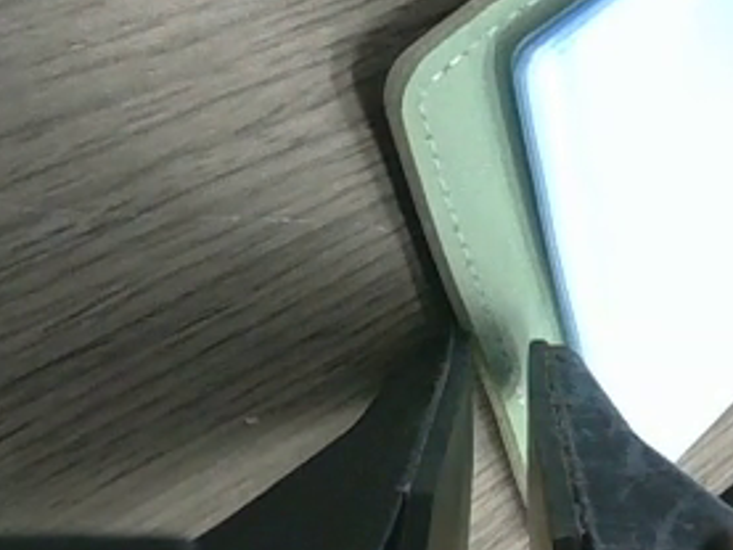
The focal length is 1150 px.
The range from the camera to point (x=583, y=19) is 13.2cm.
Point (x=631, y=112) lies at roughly 14.5cm from the camera.
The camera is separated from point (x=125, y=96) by 10.7cm.
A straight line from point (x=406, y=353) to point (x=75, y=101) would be 5.8cm long.
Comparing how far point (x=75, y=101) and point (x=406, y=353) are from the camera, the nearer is point (x=75, y=101).
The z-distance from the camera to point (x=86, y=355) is 11.7cm.
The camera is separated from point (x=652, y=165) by 15.2cm.
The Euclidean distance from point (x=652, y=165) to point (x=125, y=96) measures 7.5cm.
